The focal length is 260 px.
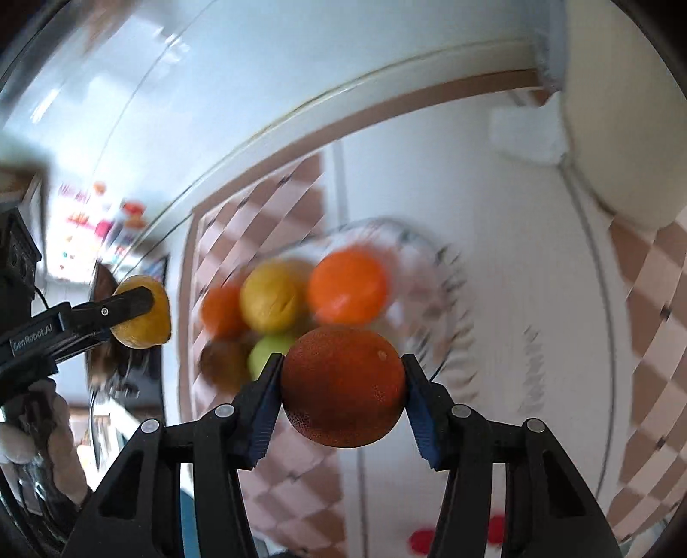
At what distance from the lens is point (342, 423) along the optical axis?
0.280 ft

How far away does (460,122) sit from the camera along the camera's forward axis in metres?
0.215

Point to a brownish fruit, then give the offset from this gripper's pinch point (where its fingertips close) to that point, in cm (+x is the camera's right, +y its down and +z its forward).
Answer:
(221, 363), offset (-11.3, 3.0, 9.4)

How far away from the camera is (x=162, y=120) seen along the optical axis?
0.242 m

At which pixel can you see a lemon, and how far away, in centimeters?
(273,296), 20.6 centimeters

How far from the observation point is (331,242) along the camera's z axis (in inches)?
9.21

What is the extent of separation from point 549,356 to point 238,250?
368 mm

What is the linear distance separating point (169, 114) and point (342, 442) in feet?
1.316

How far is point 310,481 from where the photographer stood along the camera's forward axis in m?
0.222

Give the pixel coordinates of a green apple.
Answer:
(269, 352)

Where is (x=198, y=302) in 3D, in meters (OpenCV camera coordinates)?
(-0.225, 0.017, 0.373)

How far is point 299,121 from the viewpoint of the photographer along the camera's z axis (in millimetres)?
293

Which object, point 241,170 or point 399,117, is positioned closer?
point 399,117

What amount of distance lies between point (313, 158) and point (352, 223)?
0.122 m

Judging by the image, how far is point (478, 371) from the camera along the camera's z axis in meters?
0.175

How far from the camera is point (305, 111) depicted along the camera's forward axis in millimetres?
279

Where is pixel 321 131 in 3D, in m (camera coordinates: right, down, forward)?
(-0.027, -0.213, 0.308)

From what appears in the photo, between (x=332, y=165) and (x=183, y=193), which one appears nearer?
(x=332, y=165)

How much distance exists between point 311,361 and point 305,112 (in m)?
0.317

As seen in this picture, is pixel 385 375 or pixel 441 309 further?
pixel 441 309
